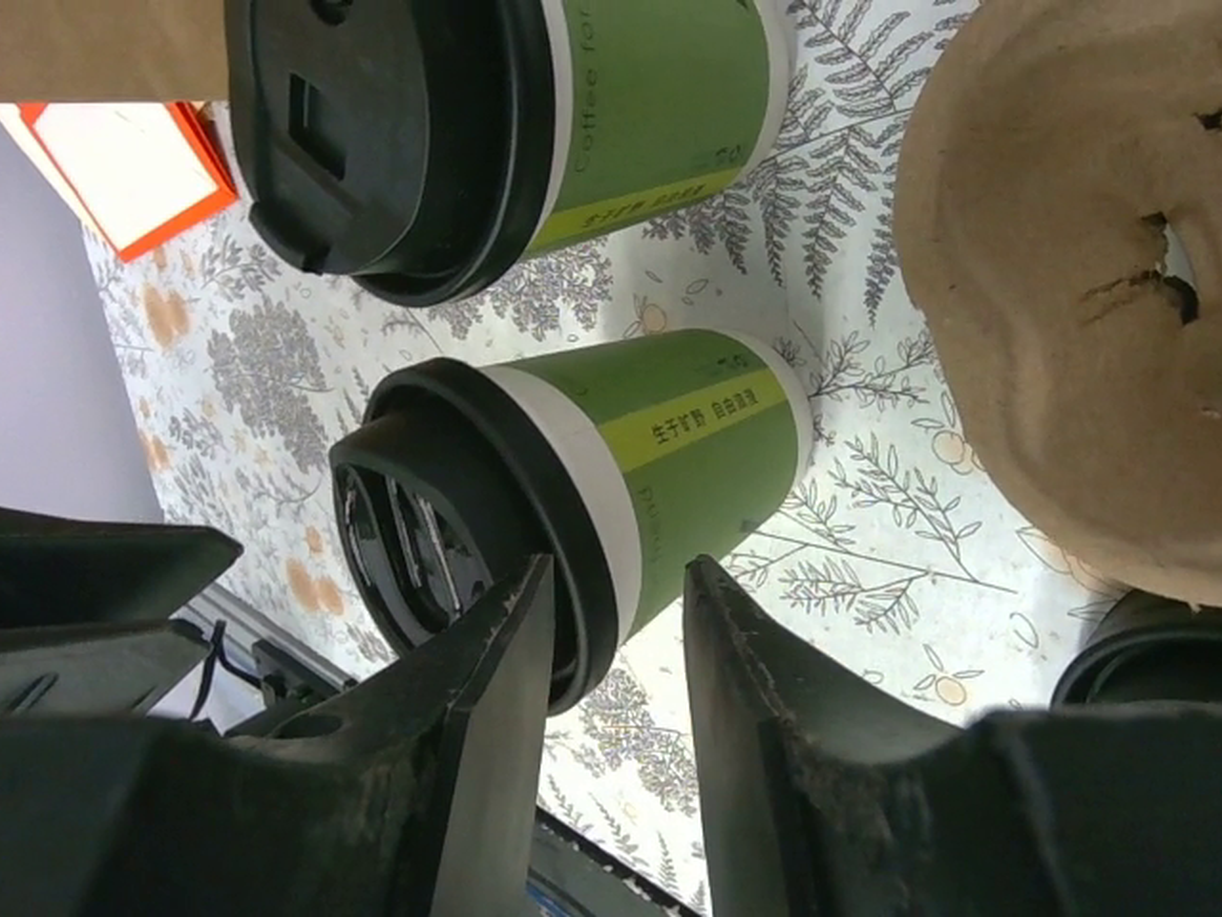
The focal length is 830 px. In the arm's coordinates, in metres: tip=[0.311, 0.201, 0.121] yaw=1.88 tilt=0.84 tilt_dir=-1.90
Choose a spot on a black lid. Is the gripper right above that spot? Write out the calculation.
Black lid: at (390, 90)
Going straight down, the gripper lands at: (905, 405)
Gap right in the picture ≈ -0.046 m
Gap up in the picture ≈ 0.080 m
Picture right, in the arm's axes = (cos(yaw), sin(yaw)) = (cos(1.88), sin(1.88)) = (-0.304, 0.953)
Picture up, in the arm's axes = (-sin(yaw), cos(yaw)) = (-0.953, -0.304)
Move = gap right × picture right + gap up × picture up = -0.046 × (-0.304, 0.953) + 0.080 × (-0.953, -0.304) = (-0.062, -0.068) m
Goal = tip + move = (0.311, 0.201) + (-0.062, -0.068) = (0.249, 0.133) m
Distance to move = √((-0.062)² + (-0.068)²) = 0.092 m
Lined up (within 0.02 m)? 0.092 ≥ 0.02, so no
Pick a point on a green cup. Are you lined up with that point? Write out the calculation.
Green cup: at (610, 457)
Going straight down, the gripper lands at: (905, 405)
Gap right in the picture ≈ -0.024 m
Gap up in the picture ≈ 0.008 m (measured in the arm's xy plane; from this camera angle, the point appears below the landing spot)
Picture right, in the arm's axes = (cos(yaw), sin(yaw)) = (cos(1.88), sin(1.88)) = (-0.304, 0.953)
Picture up, in the arm's axes = (-sin(yaw), cos(yaw)) = (-0.953, -0.304)
Move = gap right × picture right + gap up × picture up = -0.024 × (-0.304, 0.953) + 0.008 × (-0.953, -0.304) = (0.000, -0.025) m
Goal = tip + move = (0.311, 0.201) + (0.000, -0.025) = (0.311, 0.176) m
Distance to move = √(0.000² + (-0.025)²) = 0.025 m
Lined up (within 0.02 m)? 0.025 ≥ 0.02, so no
